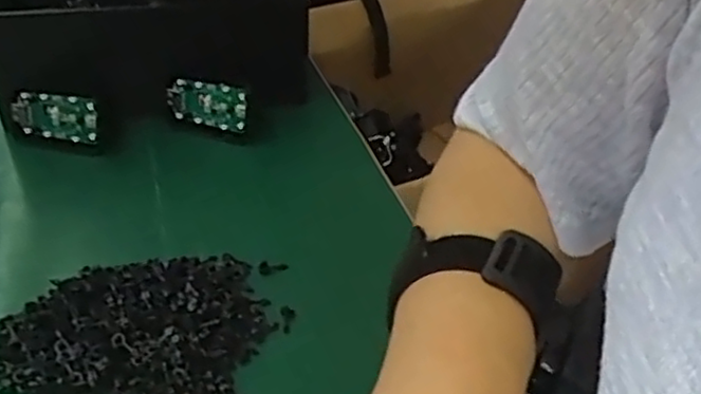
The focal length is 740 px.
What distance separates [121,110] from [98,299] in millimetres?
276

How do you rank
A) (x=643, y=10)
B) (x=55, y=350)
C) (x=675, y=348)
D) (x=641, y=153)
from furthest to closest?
(x=55, y=350) > (x=641, y=153) > (x=643, y=10) > (x=675, y=348)

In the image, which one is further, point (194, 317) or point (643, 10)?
point (194, 317)

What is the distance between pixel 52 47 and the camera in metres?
0.543

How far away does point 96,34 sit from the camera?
0.547 m

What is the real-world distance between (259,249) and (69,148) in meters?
0.153

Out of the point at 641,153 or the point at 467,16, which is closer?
the point at 641,153

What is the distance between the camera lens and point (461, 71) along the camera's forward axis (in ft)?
3.726

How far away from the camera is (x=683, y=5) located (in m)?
0.235

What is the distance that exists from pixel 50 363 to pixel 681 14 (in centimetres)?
30.2

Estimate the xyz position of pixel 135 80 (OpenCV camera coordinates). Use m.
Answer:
(-0.173, -0.093, 0.604)

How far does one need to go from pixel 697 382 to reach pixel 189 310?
0.861 ft

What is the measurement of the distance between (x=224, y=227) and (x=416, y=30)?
0.603 meters

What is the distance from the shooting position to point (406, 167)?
997mm

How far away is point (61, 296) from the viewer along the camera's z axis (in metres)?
0.380

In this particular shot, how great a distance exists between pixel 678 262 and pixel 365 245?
1.361ft

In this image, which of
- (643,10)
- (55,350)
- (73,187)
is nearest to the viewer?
(643,10)

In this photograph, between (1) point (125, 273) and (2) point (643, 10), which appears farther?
(1) point (125, 273)

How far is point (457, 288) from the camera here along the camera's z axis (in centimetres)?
29.7

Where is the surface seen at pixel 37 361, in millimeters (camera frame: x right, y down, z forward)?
(-150, 79, 349)

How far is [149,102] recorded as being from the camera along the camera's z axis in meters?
0.628

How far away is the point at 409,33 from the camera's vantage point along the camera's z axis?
1.059 meters

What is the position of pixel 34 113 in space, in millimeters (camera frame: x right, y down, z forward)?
(-216, -57, 510)
